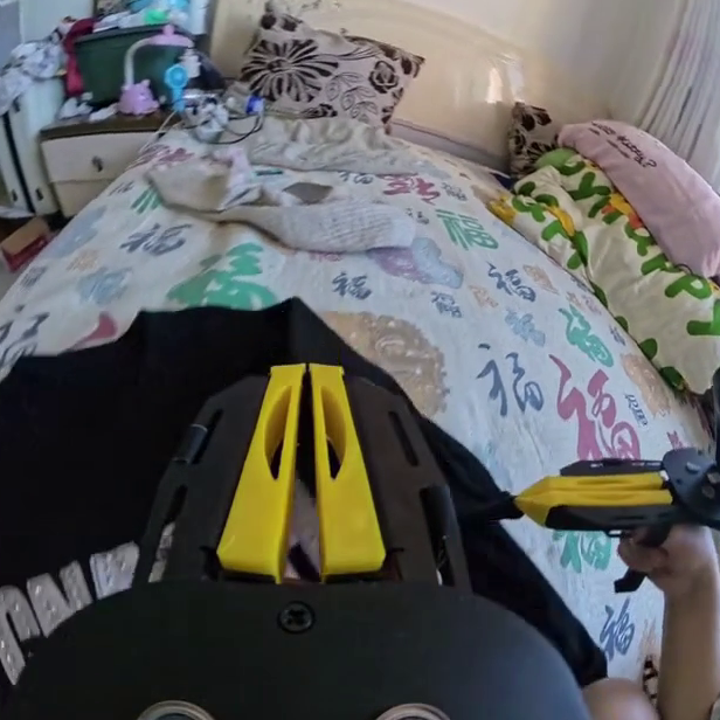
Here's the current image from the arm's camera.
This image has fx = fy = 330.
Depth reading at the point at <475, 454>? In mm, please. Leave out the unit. 397
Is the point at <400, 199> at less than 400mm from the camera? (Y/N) N
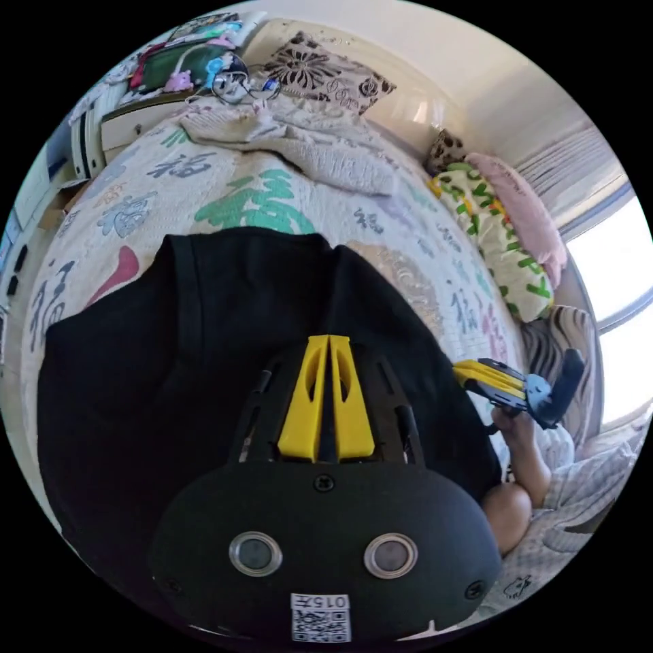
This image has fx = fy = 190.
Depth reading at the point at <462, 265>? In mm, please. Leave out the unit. 496
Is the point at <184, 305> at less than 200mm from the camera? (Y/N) Y
